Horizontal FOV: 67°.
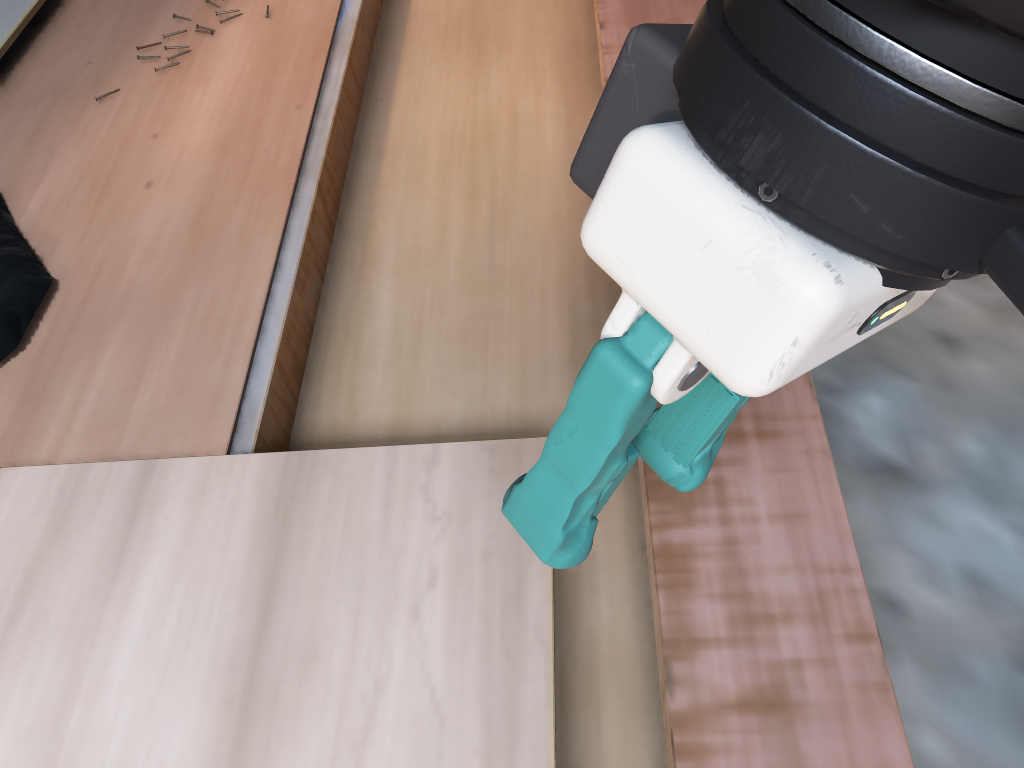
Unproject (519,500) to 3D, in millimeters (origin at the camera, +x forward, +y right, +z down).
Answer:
(185, 2, 28)

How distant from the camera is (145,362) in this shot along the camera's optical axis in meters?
0.420

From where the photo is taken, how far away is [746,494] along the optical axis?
1.107 ft

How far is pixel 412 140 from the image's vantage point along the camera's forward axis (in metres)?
0.574

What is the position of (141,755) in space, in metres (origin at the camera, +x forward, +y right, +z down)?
(0.297, -0.142, 0.142)

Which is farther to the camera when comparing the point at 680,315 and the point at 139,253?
the point at 139,253

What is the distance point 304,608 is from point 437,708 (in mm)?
72

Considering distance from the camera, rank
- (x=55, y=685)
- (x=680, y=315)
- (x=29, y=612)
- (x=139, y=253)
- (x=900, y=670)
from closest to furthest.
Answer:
1. (x=680, y=315)
2. (x=55, y=685)
3. (x=29, y=612)
4. (x=900, y=670)
5. (x=139, y=253)

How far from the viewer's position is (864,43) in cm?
10.5

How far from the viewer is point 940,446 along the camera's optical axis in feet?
1.410

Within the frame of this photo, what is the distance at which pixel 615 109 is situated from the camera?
0.512 feet

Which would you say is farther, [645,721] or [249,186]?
[249,186]

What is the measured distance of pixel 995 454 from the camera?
0.422m

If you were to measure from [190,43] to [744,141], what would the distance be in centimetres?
61.8

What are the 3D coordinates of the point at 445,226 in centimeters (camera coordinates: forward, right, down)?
(51.6, -4.4, -10.5)

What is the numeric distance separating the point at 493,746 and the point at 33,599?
0.705 ft

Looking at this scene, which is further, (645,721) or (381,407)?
(381,407)

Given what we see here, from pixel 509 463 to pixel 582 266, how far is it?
0.174 metres

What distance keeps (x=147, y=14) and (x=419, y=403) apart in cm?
46.1

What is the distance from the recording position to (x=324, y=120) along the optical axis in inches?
21.14

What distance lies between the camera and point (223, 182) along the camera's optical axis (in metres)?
0.504

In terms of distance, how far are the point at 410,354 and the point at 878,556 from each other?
0.903 feet

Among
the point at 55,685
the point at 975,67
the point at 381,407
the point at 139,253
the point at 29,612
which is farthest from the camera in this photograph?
the point at 139,253
